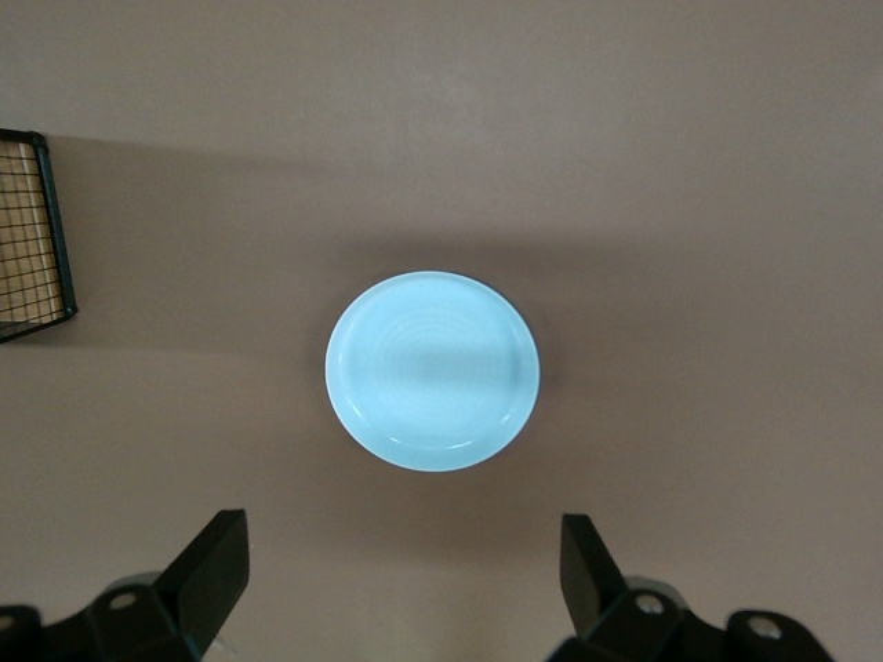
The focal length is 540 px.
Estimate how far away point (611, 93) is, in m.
0.407
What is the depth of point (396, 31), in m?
0.402
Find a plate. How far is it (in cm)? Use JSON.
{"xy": [433, 362], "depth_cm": 47.4}
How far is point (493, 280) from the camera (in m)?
0.455
